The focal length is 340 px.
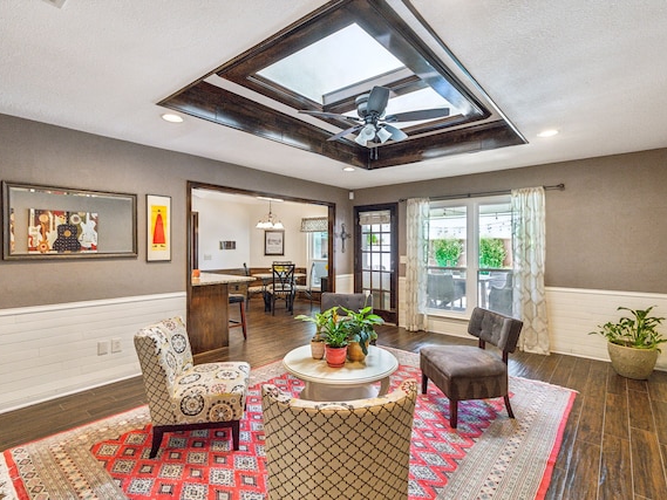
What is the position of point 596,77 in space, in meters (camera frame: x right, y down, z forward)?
(1.74, -1.14, 2.19)

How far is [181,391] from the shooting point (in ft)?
7.44

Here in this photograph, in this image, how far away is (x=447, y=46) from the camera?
74.5 inches

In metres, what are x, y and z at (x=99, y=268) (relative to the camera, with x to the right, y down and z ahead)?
(-2.32, 0.19, 3.38)

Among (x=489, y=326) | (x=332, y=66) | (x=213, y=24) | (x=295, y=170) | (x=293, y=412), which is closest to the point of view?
(x=293, y=412)

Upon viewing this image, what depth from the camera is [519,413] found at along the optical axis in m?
2.73

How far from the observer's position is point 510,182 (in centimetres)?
468

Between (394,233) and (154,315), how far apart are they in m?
3.85

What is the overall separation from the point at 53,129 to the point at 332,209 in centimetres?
390

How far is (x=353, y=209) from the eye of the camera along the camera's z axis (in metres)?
6.42

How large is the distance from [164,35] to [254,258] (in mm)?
7464

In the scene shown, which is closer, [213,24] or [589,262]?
[213,24]

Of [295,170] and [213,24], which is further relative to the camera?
[295,170]

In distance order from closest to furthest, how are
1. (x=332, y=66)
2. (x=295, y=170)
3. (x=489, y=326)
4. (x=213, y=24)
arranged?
(x=213, y=24) → (x=332, y=66) → (x=489, y=326) → (x=295, y=170)

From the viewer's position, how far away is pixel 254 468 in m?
2.08

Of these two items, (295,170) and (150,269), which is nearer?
(150,269)

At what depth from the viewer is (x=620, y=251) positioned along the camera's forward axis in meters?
3.94

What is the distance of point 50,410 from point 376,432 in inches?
120

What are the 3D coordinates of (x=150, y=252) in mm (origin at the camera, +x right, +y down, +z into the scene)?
(-1994, 26, 3710)

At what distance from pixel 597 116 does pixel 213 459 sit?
3.96 m

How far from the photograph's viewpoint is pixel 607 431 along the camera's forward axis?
2.45 meters

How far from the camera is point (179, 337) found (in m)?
2.72

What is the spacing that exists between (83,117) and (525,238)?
5.06 metres
